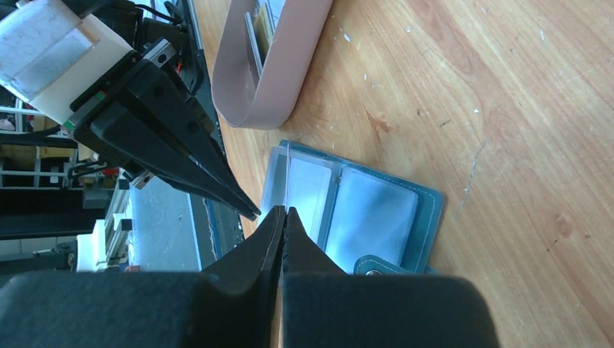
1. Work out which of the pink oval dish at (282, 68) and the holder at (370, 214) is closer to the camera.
holder
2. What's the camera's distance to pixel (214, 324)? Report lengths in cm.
4.2
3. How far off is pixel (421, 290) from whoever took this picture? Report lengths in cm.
3.3
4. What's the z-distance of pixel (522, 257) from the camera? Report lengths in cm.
15.4
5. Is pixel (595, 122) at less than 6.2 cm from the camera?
no
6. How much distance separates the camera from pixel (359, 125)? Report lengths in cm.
23.6
